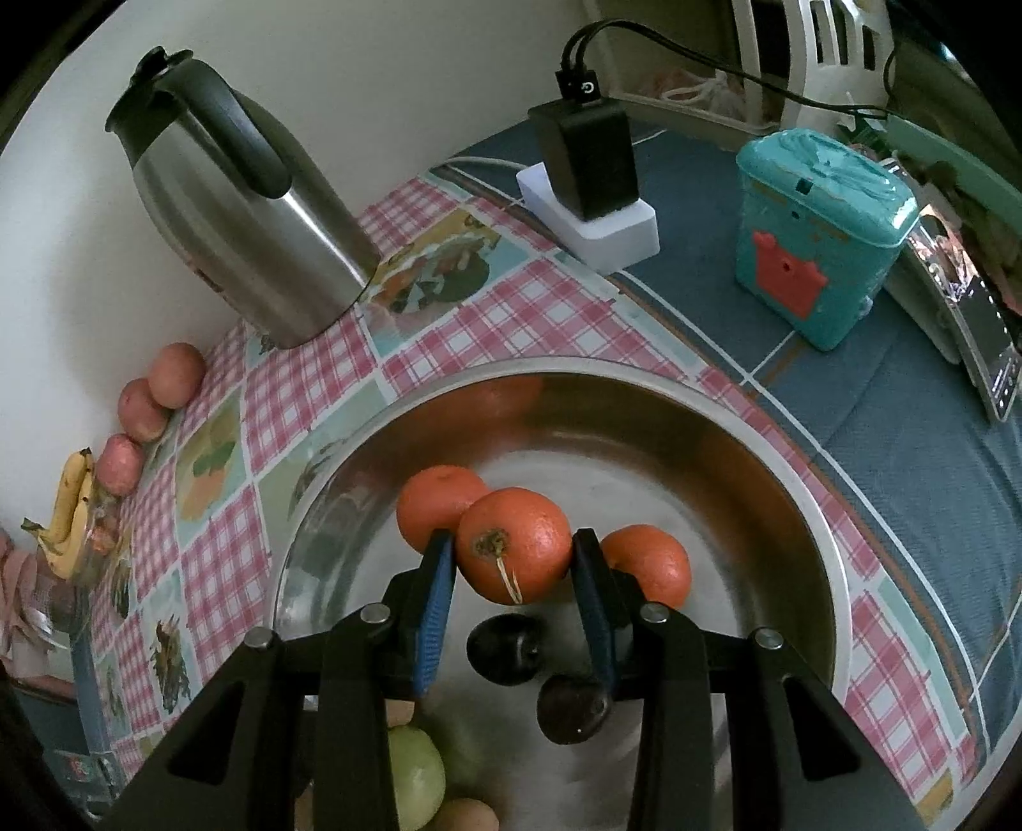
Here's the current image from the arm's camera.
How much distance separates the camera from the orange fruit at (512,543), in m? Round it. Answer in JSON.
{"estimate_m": 0.10}
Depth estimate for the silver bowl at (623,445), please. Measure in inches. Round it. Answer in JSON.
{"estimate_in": 6}
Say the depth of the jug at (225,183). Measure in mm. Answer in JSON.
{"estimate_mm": 159}
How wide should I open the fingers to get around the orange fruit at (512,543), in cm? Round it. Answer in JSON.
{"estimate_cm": 3}
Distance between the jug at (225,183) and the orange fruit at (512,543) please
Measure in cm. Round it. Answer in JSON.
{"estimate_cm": 27}
